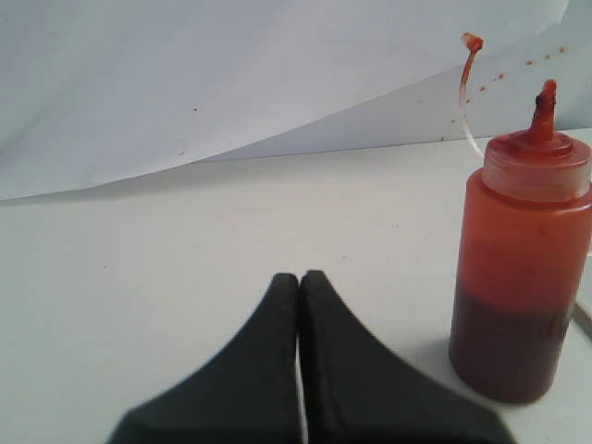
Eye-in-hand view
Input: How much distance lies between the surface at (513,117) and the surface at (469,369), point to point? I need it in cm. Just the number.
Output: 47.5
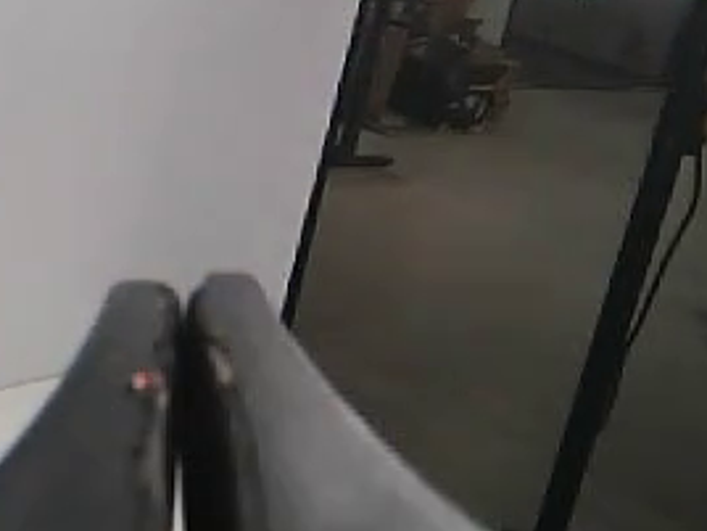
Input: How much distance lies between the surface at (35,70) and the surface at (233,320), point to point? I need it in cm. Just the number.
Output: 68.6
